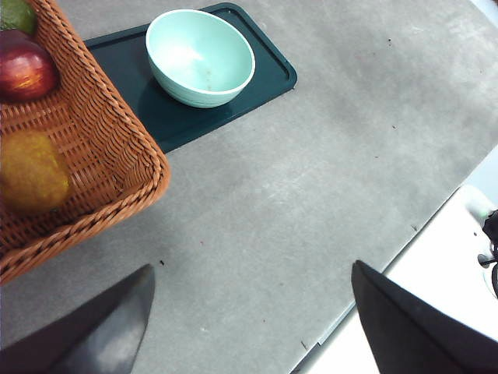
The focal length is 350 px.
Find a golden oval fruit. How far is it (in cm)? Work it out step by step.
Location: (30, 173)
Edge pixels: (35, 131), (35, 212)
Size in the image = 212 - 131 = 81 px
True size ≈ 6.9 cm
Distance = focal length × true size / size in the image = 350 × 6.9 / 81 = 29.8 cm
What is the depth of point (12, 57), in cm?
30.2
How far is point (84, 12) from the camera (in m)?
0.437
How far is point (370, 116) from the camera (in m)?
0.528
